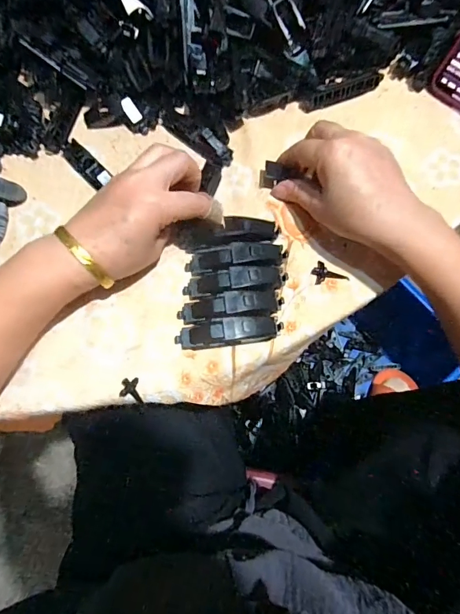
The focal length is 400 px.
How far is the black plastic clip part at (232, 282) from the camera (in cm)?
31.9
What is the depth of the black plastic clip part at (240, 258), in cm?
32.2
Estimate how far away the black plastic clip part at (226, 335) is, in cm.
30.5
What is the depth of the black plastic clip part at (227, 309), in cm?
31.2
